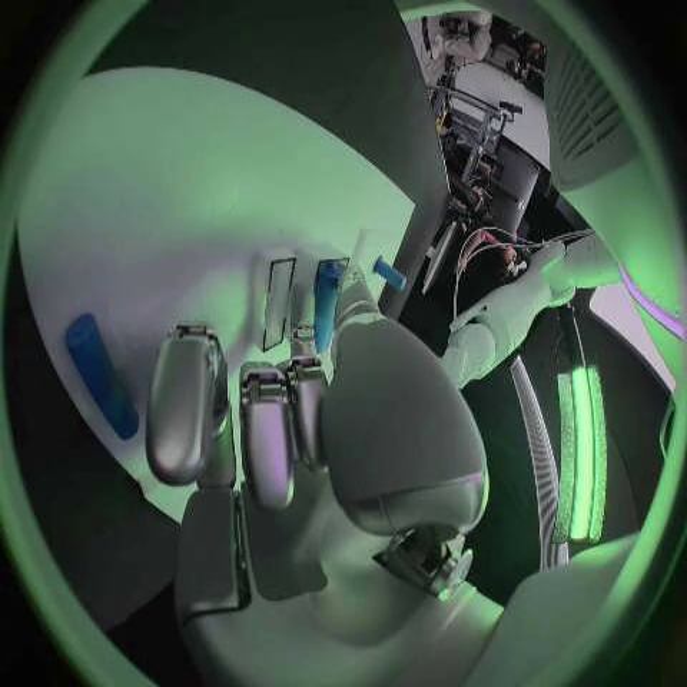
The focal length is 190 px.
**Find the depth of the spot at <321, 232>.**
13.5 centimetres.

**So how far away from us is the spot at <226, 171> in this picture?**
6.2 centimetres.

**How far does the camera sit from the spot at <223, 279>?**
8.9 centimetres.

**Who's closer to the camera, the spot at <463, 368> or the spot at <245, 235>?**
The spot at <245, 235>.

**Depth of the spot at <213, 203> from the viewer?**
6.5 centimetres.

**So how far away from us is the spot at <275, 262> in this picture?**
9.9 centimetres.

